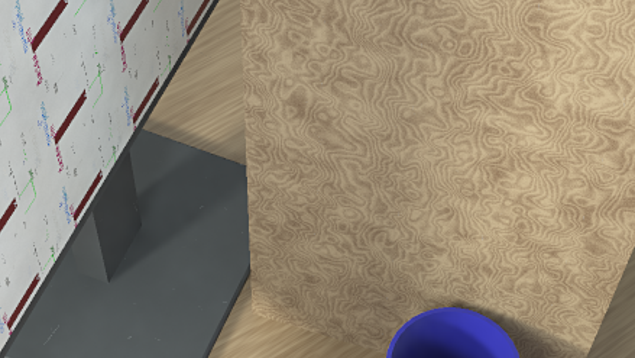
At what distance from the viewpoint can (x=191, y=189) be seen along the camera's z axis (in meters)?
1.016

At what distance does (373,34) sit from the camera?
2.204 feet

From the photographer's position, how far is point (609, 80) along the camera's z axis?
642mm

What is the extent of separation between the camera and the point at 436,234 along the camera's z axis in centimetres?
80.2

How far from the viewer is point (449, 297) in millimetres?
858

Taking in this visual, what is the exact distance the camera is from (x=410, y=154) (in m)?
0.745
